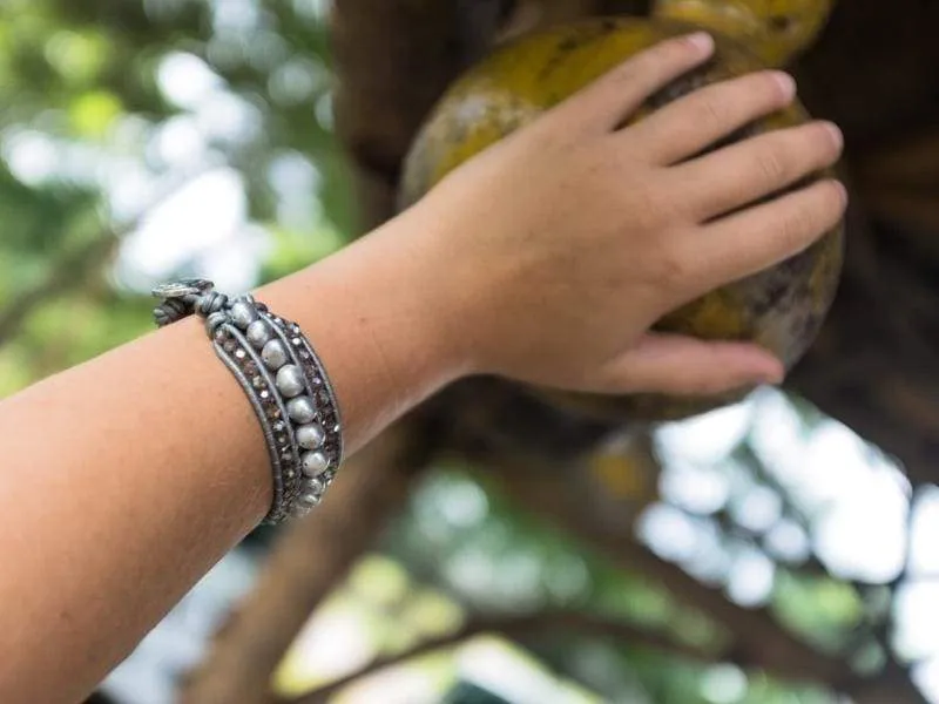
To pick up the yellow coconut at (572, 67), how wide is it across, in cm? 17.5
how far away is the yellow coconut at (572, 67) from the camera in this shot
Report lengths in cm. 69.1
